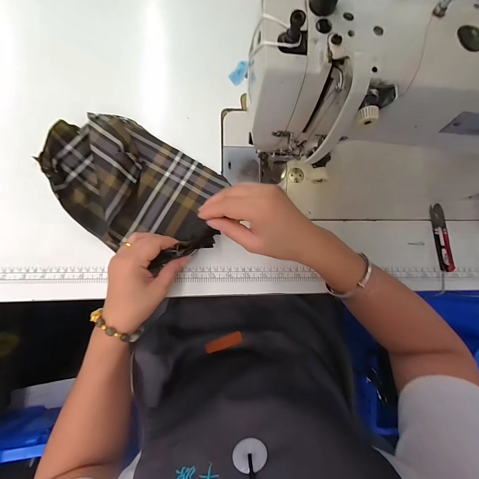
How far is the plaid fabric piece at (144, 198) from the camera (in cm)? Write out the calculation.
Edge pixels: (46, 138), (213, 242)
True size ≈ 27.7 cm
Apparent size = sqrt((213 - 46)^2 + (242 - 138)^2) = 197 px
Focal length ≈ 250 px
Depth = focal length * true size / apparent size = 250 * 27.7 / 197 = 35.2 cm
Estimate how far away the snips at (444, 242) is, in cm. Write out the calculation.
Edge pixels: (434, 204), (448, 272)
True size ≈ 11.2 cm
Apparent size = sqrt((448 - 434)^2 + (272 - 204)^2) = 69 px
Depth = focal length * true size / apparent size = 250 * 11.2 / 69 = 40.6 cm
